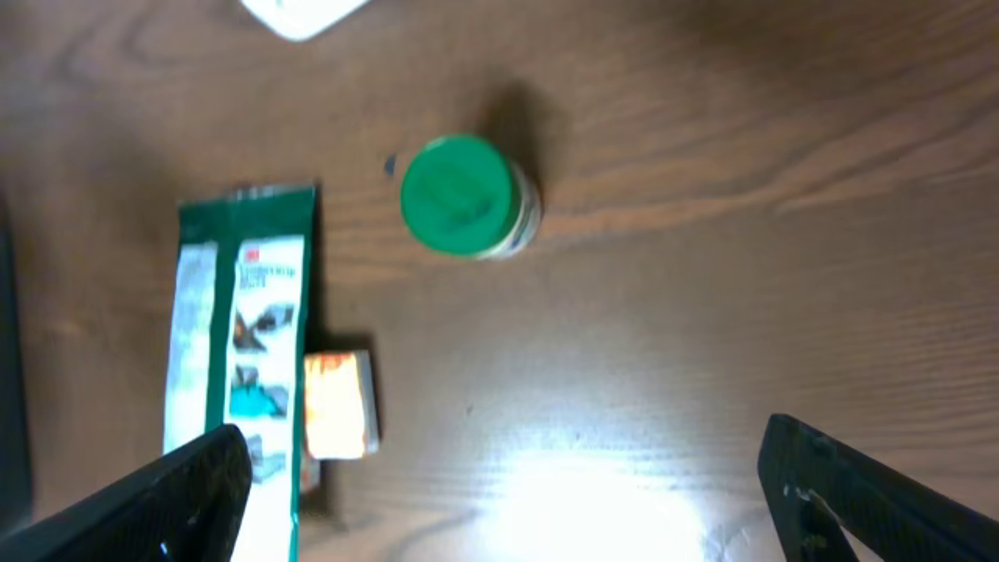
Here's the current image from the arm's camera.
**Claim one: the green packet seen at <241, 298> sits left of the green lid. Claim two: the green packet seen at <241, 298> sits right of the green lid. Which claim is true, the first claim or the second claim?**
the first claim

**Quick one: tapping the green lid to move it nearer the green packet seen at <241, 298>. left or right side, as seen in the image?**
right

